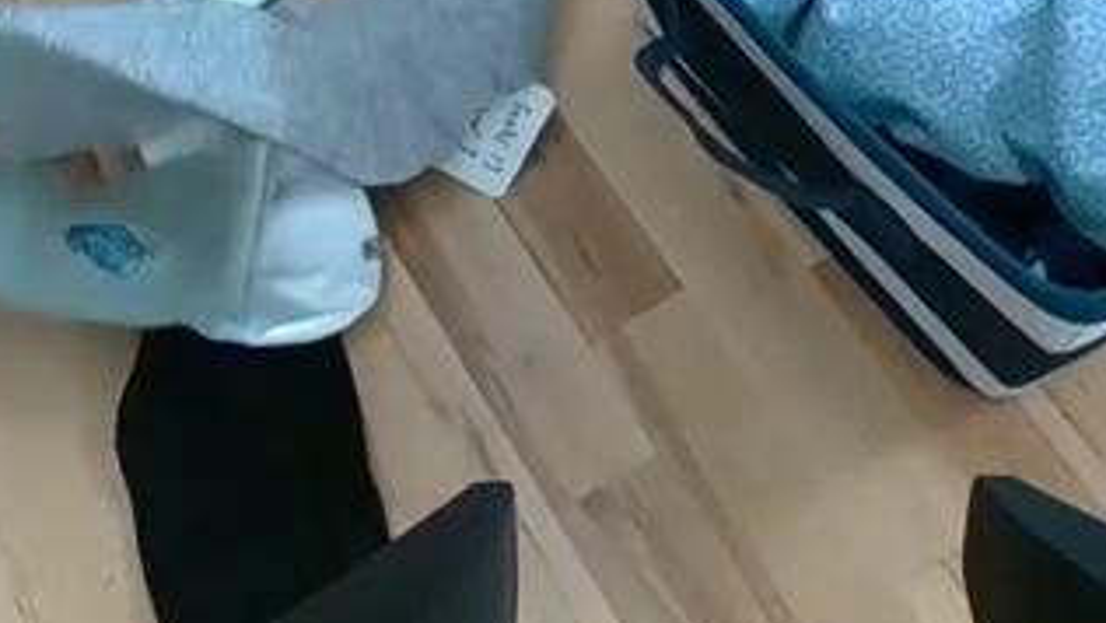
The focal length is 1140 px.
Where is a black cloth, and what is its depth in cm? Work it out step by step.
Location: (260, 519)
Opposite edges: (134, 515), (366, 462)
Apparent size = sqrt((366 - 134)^2 + (515 - 462)^2) = 238 px
Real size ≈ 8.7 cm
Depth = focal length * real size / apparent size = 1140 * 8.7 / 238 = 41.7 cm
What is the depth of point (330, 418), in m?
0.428
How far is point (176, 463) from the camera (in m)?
0.423
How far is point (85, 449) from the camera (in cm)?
43.2
